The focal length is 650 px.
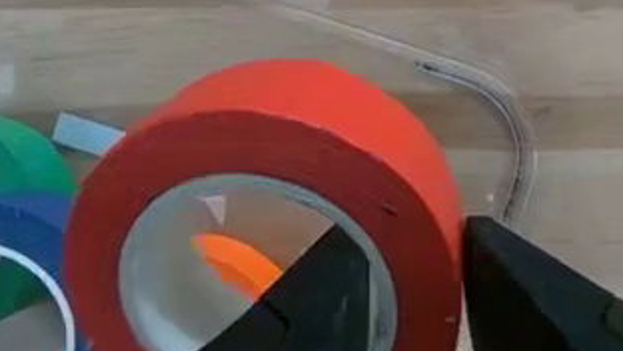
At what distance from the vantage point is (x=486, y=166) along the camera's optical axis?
19.1 cm

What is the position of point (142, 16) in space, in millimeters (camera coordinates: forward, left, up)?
(200, 51, 49)

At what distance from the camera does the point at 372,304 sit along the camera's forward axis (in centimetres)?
9.9

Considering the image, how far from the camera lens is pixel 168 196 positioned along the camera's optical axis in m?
0.10

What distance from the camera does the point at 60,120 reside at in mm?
204

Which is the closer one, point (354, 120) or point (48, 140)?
point (354, 120)

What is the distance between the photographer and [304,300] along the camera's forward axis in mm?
76

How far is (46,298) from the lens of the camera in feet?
0.68

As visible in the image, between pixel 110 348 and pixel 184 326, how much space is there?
12 mm

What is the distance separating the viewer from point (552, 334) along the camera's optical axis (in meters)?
0.07

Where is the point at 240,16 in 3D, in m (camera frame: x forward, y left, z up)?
(0.196, 0.021, 0.048)

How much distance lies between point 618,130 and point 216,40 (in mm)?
123

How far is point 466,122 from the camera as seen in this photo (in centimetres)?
19.0

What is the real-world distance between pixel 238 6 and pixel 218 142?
11.5cm

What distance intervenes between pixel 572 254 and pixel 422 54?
7.4cm

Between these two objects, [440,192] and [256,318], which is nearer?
[256,318]

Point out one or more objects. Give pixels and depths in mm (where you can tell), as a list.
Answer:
- orange roll (234, 260)
- red tape roll (272, 220): 196 mm

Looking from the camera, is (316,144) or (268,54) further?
(268,54)
